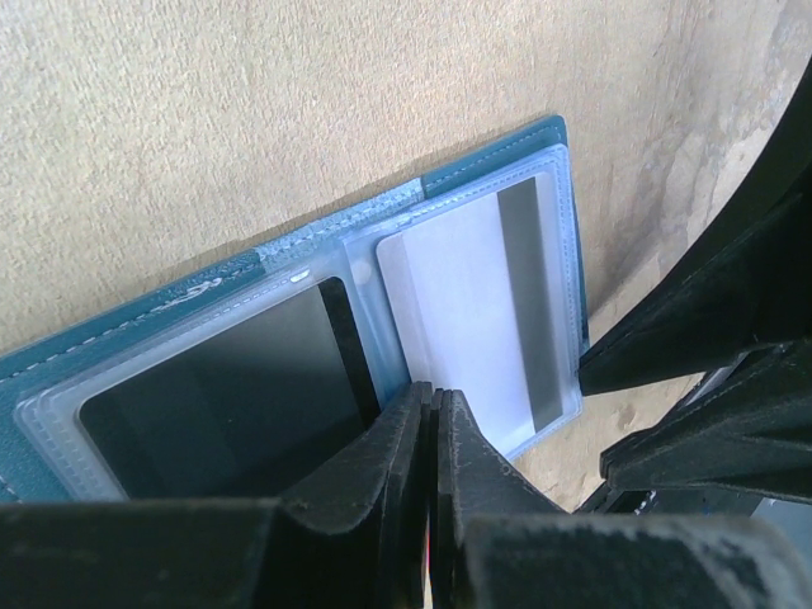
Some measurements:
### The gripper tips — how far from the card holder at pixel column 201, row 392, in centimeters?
It's 5.9 cm.

